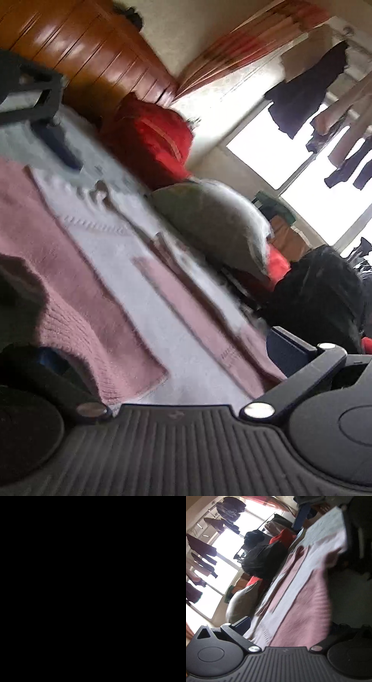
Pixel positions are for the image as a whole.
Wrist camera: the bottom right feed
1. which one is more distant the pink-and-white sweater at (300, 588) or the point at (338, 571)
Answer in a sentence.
The pink-and-white sweater at (300, 588) sits farther back.
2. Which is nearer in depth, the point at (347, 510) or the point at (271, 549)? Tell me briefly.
Should be the point at (347, 510).
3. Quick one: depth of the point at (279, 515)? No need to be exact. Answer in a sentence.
The camera is 76 inches from the point at (279, 515).
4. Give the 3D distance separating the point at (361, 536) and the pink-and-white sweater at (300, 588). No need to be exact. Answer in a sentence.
My estimate is 7 inches.
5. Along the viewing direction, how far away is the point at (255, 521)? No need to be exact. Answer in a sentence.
The depth is 104 inches.
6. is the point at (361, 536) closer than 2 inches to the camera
no
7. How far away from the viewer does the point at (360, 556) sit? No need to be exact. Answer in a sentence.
The camera is 3 inches from the point at (360, 556).
